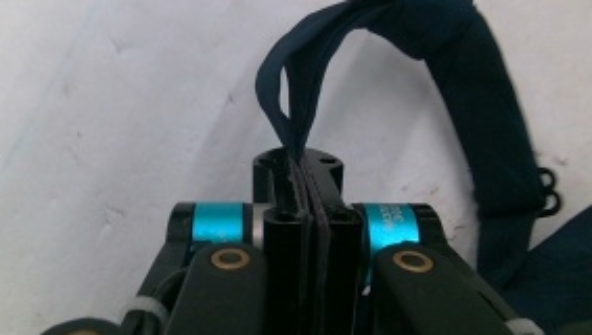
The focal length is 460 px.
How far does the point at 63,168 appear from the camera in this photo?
127 millimetres

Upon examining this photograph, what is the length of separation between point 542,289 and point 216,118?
0.096 m

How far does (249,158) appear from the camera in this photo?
0.133 metres

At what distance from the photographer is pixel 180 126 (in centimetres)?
13.2

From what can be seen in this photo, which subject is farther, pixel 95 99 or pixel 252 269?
pixel 95 99

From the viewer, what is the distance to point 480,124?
12.2 centimetres

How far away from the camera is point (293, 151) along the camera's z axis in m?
0.102

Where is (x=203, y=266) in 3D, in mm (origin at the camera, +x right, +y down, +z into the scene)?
(-14, 15, 69)

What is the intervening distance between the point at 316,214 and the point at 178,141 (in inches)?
2.48

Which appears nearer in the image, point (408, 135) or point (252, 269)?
point (252, 269)

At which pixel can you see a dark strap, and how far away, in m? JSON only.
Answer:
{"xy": [442, 40], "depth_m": 0.125}

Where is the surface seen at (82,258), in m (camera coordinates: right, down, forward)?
(-0.061, 0.026, 0.124)

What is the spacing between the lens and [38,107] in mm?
128

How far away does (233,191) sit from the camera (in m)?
0.131

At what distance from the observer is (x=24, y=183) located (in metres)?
0.125

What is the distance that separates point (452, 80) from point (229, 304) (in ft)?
0.330

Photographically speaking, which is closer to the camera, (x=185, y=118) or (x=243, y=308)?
(x=243, y=308)

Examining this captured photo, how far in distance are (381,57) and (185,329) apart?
0.355 ft
